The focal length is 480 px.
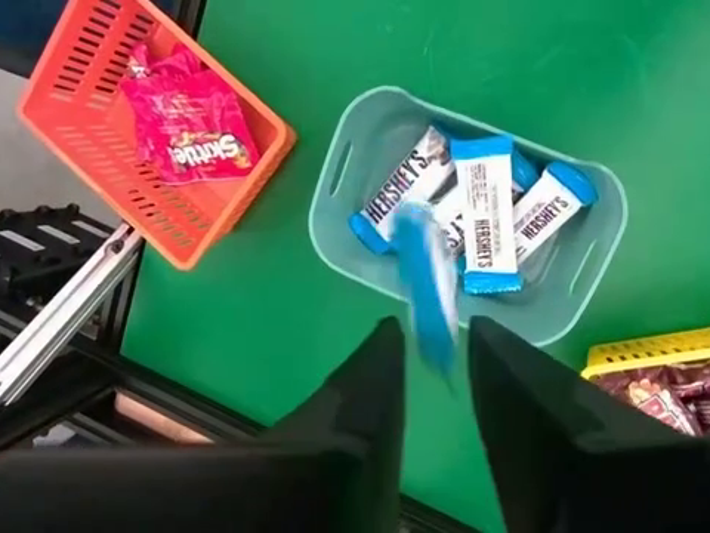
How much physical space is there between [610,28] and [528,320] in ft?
0.562

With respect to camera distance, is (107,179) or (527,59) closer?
(527,59)

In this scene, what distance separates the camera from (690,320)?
28.2 cm

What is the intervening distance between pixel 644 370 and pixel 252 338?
262mm

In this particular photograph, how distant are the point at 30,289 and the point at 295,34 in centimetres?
33.1

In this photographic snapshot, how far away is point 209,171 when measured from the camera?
0.335 metres

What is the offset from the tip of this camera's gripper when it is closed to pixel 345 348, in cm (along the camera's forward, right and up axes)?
(24.0, -2.4, -4.0)

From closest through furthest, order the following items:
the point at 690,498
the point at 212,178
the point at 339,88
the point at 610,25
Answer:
the point at 690,498 < the point at 610,25 < the point at 339,88 < the point at 212,178

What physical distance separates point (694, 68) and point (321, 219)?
0.737 feet

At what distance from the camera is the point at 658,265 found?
0.280 metres

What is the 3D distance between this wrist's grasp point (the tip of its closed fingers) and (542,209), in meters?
0.193

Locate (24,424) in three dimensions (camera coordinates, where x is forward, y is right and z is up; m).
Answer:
(0.325, -0.214, -0.102)

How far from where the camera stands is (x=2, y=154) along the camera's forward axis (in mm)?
1418

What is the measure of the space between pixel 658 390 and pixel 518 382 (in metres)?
0.239

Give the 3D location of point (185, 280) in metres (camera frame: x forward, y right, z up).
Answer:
(0.372, -0.127, -0.011)

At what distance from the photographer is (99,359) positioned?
39.4cm

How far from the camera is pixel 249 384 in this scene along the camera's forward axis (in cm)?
37.6

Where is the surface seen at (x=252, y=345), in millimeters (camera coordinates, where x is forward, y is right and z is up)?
(368, -76, -59)

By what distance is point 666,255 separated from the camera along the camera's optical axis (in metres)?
0.278

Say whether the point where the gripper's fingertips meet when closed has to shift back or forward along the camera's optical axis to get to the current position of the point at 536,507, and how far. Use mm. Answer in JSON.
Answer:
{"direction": "back", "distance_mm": 39}

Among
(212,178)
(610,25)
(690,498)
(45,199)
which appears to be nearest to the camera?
(690,498)

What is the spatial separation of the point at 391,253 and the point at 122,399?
10.05 inches

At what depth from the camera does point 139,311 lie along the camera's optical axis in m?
0.389

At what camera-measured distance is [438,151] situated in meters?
0.284

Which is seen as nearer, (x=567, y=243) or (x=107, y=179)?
(x=567, y=243)

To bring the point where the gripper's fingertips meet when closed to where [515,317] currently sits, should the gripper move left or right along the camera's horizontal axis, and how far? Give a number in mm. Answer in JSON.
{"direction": "right", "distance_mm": 76}
